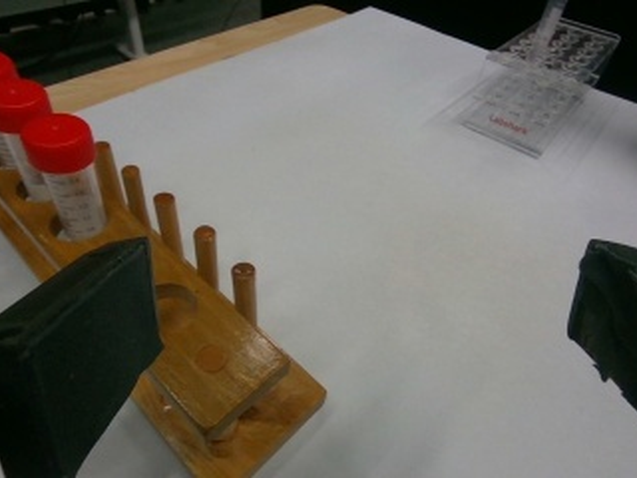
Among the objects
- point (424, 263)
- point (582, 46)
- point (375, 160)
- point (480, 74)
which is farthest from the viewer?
point (480, 74)

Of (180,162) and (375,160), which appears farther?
(375,160)

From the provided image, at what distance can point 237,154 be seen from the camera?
1.187 feet

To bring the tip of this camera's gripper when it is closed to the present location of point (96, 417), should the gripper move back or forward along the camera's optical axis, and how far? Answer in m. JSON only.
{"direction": "back", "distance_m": 0.044}

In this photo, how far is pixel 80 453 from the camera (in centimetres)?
6.5

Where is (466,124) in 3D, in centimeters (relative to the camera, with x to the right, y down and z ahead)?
(14.8, -11.4, 42.8)

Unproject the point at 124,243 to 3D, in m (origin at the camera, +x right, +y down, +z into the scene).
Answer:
(-0.037, 0.001, 0.082)

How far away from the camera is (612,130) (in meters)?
0.447

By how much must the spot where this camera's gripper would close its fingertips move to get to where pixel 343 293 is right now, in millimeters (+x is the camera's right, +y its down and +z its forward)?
(5, 26, 157)

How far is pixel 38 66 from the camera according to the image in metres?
1.638

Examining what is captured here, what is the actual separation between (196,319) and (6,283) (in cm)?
17.6

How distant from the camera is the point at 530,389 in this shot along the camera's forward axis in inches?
9.23

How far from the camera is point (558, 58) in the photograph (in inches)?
15.65

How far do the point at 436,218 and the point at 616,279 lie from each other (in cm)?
25.9

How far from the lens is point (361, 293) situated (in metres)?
0.272

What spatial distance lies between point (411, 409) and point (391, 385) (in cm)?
1.6

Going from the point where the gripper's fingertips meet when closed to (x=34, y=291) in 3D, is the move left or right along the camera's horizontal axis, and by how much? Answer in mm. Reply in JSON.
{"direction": "left", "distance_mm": 55}

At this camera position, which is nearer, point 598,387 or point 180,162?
point 598,387

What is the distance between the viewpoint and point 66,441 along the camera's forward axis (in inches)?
2.45

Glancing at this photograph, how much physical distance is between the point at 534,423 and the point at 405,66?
417 mm

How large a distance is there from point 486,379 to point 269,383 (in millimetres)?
148

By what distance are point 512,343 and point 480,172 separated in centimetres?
17.2

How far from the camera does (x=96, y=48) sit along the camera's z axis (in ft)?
5.827

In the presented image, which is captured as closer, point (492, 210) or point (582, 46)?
point (492, 210)

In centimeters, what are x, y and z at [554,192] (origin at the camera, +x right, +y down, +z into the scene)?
(20.1, -4.0, 36.4)

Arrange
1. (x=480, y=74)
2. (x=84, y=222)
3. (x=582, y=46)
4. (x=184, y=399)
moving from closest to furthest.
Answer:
(x=184, y=399) < (x=84, y=222) < (x=582, y=46) < (x=480, y=74)

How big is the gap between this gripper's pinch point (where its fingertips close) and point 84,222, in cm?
11.3
